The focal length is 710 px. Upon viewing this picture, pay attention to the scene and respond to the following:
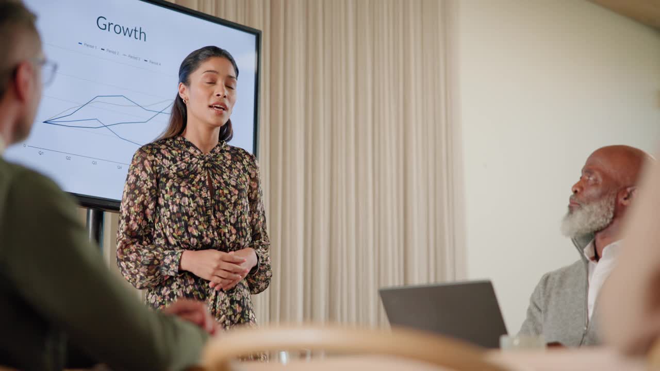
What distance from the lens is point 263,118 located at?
425 cm

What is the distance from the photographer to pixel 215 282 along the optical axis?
233 centimetres

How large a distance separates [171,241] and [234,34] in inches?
49.9

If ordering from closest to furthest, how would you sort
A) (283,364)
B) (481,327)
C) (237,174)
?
(283,364)
(481,327)
(237,174)

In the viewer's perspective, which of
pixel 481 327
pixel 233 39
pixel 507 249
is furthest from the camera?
pixel 507 249

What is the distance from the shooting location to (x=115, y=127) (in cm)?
282

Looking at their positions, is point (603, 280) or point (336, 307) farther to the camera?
point (336, 307)

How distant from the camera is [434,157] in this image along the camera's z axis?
16.9ft

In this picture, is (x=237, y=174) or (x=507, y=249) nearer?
(x=237, y=174)

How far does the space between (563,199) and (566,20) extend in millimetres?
1598

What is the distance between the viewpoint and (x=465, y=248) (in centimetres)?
521

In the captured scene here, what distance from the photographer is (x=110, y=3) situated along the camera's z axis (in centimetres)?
282

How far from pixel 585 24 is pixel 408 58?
229 centimetres

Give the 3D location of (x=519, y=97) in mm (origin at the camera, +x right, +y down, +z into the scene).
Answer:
(1576, -731, 5867)

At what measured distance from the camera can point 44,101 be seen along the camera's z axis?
8.55ft

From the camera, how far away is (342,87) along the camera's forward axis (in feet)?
15.3

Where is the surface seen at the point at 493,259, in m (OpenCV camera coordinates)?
(1.28, 0.58, 5.54)

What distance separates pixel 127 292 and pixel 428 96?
4.49m

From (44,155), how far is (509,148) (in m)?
4.06

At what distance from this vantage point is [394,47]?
197 inches

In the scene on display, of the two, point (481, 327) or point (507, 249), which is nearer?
point (481, 327)

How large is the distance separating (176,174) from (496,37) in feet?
13.1

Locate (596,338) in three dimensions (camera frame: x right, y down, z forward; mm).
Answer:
(947, 544, 2504)
